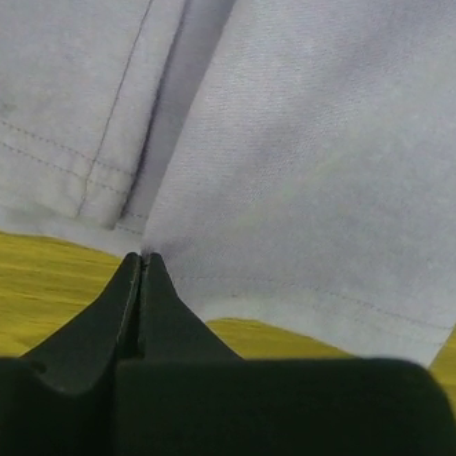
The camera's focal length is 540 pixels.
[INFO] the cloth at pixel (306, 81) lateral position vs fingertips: Right by 4.5 cm
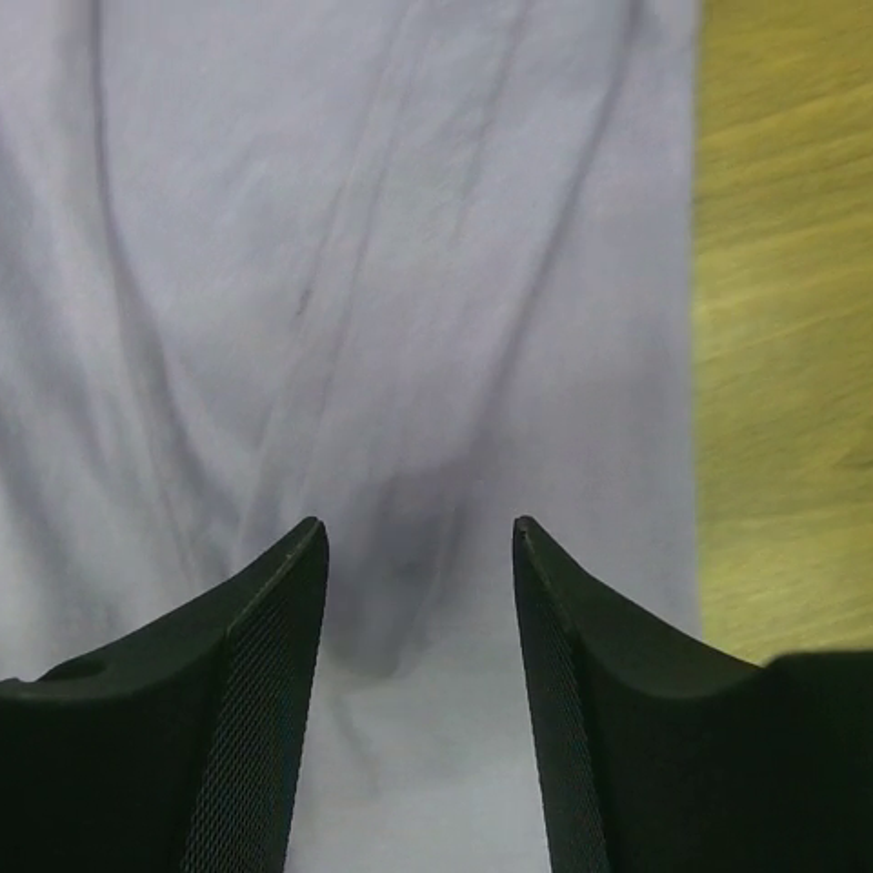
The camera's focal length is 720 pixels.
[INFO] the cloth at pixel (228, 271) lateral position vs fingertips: Left by 4.9 cm
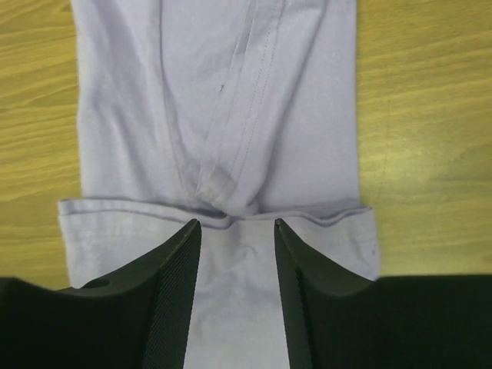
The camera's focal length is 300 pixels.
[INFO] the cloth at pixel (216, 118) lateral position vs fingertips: Left by 1.8 cm
